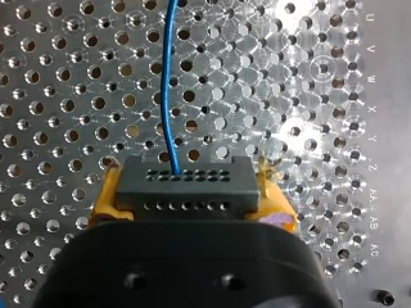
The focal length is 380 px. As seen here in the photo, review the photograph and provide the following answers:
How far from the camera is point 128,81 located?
0.25 metres

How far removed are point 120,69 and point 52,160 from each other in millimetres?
75

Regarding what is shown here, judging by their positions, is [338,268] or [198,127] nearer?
[198,127]

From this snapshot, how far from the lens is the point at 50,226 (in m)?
0.26

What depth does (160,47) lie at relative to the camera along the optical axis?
0.823ft

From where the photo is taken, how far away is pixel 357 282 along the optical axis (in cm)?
28.3

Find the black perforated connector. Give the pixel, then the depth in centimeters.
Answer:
[184,193], 11.0 centimeters

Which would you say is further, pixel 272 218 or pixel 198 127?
pixel 198 127

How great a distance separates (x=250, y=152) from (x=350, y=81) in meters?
0.08

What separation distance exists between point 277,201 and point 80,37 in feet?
0.61

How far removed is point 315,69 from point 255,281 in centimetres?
21.6

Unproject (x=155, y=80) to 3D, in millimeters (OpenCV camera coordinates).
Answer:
(-33, -49, 253)

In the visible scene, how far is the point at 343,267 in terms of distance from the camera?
0.28m

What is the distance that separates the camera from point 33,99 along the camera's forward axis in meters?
0.25

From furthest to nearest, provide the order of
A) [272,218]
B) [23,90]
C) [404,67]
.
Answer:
[404,67]
[23,90]
[272,218]

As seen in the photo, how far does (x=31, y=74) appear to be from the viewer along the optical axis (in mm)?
248

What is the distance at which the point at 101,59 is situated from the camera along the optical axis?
0.25 metres

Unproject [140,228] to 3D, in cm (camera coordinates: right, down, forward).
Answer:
(-1.4, 1.6, 8.3)
